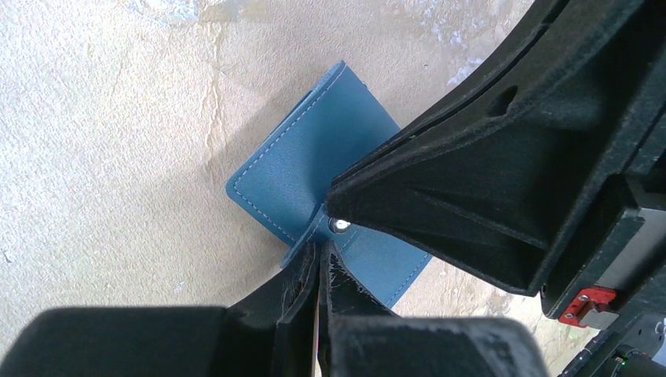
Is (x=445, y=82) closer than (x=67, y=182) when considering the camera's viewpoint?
No

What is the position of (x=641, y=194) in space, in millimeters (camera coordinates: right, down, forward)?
(66, 1, 73)

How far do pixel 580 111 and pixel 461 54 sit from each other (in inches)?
5.18

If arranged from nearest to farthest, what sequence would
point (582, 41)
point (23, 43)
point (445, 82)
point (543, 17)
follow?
point (582, 41)
point (543, 17)
point (23, 43)
point (445, 82)

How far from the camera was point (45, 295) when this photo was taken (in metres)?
0.119

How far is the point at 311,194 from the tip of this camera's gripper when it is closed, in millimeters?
24

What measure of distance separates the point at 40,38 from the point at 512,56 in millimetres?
145

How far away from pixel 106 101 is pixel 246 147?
51 mm

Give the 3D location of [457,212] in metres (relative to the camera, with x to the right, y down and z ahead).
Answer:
(0.039, 0.007, 0.110)

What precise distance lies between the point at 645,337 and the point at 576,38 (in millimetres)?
429

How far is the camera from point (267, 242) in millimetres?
154

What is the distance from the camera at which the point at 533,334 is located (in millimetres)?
273

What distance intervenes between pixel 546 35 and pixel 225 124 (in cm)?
11.2

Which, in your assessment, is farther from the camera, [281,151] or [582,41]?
[281,151]

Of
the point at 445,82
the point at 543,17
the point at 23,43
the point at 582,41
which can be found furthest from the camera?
the point at 445,82

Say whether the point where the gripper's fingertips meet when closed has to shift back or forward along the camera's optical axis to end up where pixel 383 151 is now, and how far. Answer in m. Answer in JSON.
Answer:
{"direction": "back", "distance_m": 0.029}

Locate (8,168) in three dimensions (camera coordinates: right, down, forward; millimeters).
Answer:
(-108, -8, 109)

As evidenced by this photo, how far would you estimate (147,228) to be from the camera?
0.428ft

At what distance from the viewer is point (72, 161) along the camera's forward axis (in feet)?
0.382

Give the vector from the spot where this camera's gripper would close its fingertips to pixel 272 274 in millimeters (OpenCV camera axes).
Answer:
(-23, 14, 9)

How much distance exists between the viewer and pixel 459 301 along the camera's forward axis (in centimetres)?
22.3

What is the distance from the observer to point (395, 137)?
11.9cm

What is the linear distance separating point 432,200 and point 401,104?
0.080 m

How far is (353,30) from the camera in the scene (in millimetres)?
158

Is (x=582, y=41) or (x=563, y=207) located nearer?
(x=582, y=41)

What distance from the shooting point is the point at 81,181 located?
0.388ft

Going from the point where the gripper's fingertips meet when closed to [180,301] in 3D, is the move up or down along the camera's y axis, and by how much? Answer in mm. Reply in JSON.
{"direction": "down", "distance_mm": 21}
